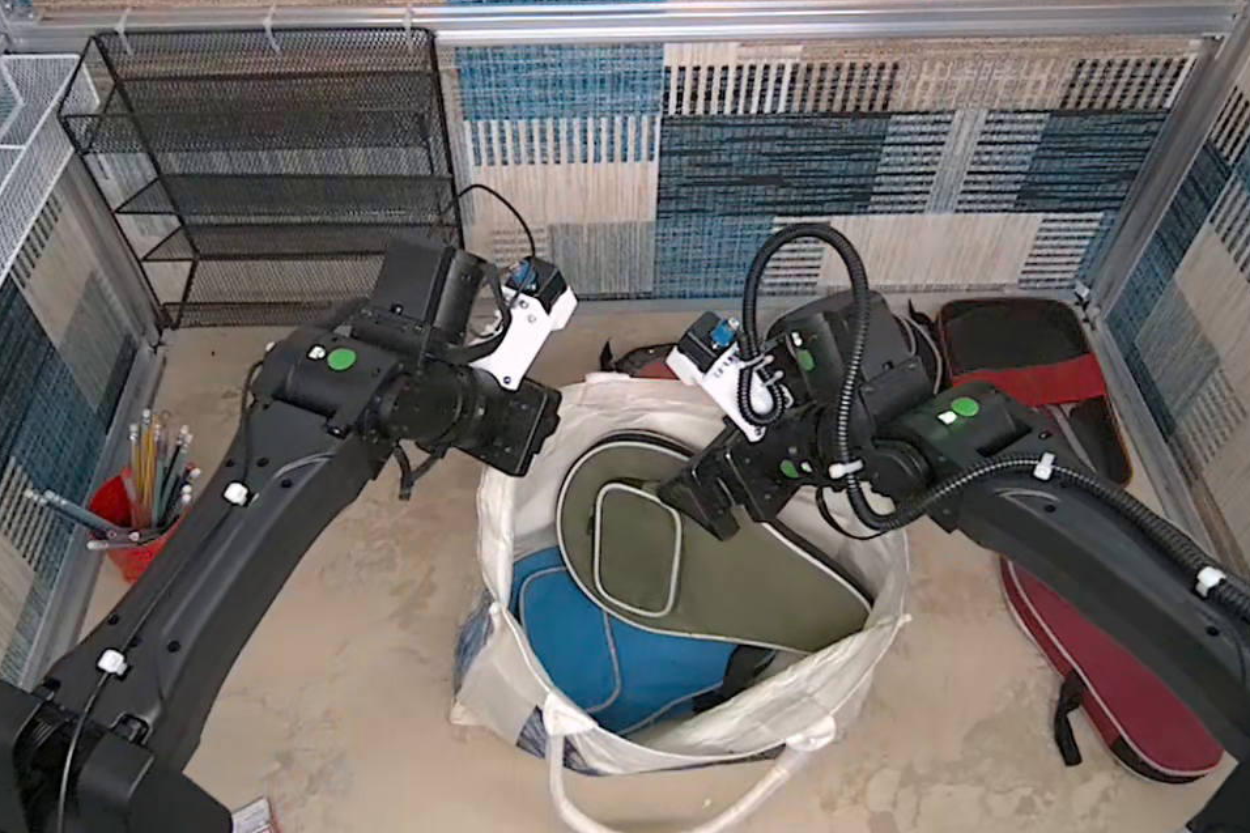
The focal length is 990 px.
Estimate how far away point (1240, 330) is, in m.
1.014
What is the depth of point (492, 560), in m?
0.714
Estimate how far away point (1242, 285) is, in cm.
100.3
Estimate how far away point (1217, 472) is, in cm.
105.6
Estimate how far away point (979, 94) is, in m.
1.059
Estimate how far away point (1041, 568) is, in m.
0.539
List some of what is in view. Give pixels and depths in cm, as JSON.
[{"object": "black wire mesh shelf", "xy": [207, 131], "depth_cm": 107.5}]
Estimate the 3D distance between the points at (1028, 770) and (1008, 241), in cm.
63.5
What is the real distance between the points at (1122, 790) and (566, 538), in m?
0.529
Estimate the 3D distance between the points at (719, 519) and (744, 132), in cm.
54.0
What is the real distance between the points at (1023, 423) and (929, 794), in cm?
44.1
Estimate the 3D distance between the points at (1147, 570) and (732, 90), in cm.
70.4
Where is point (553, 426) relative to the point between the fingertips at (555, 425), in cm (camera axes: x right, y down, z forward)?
-0.1, 0.1, -1.2
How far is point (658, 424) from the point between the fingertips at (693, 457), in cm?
5.3
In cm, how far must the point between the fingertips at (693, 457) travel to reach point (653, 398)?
5.9
